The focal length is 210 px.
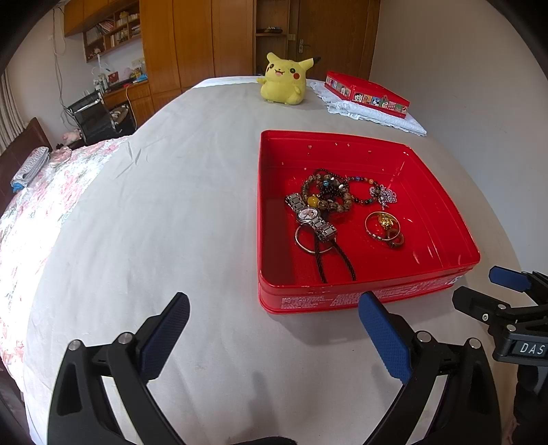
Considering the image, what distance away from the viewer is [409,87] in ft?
3.88

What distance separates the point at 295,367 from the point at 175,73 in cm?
232.3

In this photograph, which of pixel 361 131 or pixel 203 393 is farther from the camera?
pixel 361 131

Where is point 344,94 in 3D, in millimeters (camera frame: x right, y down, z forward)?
(220, -433, 528)

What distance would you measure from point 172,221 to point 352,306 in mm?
236

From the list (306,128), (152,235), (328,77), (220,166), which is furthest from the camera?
(328,77)

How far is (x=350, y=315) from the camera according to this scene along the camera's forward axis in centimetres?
18.9

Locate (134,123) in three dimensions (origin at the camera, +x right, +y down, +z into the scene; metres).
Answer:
(-1.588, -1.245, 1.750)

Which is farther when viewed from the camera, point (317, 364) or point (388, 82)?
point (388, 82)

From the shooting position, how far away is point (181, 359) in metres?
0.15

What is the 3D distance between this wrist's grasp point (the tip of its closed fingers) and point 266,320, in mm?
72

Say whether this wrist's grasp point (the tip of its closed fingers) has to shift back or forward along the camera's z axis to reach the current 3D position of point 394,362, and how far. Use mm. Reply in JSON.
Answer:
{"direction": "back", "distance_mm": 68}

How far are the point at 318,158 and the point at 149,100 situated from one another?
2.31m

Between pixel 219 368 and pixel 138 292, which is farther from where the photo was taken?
pixel 138 292

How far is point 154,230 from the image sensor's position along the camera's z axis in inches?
9.53

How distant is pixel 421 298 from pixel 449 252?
8.1 centimetres

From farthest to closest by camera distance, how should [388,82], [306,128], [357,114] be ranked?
[388,82], [357,114], [306,128]

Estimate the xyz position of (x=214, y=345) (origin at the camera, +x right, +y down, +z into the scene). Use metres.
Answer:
(-0.055, 0.103, 0.167)

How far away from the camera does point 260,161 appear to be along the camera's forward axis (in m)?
0.22

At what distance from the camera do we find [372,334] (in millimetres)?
88

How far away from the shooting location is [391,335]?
0.07 meters

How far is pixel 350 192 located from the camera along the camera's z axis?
289 mm

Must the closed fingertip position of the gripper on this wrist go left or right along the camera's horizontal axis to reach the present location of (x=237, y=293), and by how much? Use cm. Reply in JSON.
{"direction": "left", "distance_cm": 3.6}

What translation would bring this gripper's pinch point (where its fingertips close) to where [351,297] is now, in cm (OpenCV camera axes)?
(6.5, 2.0, 3.2)

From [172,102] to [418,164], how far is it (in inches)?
29.32

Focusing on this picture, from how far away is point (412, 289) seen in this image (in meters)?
0.17
